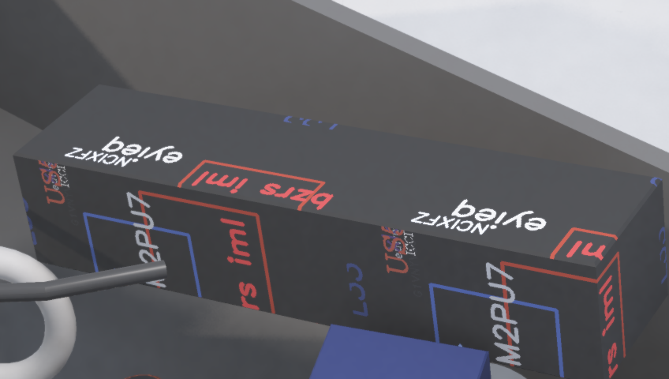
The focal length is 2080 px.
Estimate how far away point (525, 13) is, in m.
0.879
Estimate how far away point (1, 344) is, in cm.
72.4
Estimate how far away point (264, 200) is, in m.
0.588
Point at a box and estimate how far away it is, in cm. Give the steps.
Location: (353, 227)
Opposite edges: (323, 324), (356, 127)
Size in pixels = sqrt((356 - 323)**2 + (324 - 127)**2) = 200 px
Physical size ~ 6.0 cm
Depth = focal length * physical size / size in pixels = 2080 * 6.0 / 200 = 62.4 cm
